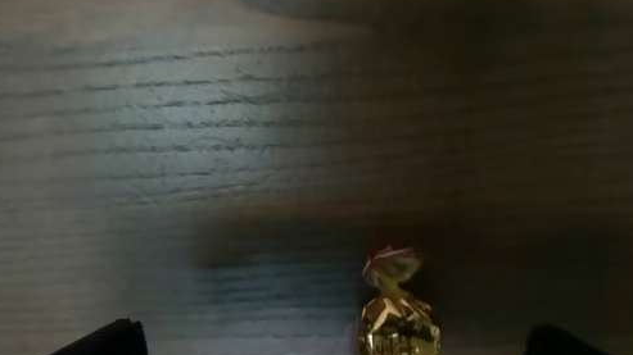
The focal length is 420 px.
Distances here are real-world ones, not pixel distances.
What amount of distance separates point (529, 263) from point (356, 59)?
0.241ft

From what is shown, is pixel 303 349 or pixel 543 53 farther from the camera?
pixel 303 349

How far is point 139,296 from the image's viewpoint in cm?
12.2

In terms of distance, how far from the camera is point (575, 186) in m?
0.109

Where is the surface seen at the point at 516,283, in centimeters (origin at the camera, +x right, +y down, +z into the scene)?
(5.7, 3.0, 11.5)

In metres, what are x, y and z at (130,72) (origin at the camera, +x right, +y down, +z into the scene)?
(-0.046, -0.026, 0.108)

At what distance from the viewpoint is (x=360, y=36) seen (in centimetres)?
10.3

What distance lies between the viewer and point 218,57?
4.16 inches

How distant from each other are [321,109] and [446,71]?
0.107 feet

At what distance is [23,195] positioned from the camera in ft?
0.384

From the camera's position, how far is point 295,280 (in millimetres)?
118

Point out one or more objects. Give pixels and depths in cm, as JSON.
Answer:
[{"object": "gold candy", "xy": [396, 327], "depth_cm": 10.5}]

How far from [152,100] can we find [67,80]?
0.021 metres

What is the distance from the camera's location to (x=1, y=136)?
11.4 cm

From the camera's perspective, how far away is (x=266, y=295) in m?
0.120

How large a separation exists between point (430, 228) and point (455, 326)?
31mm
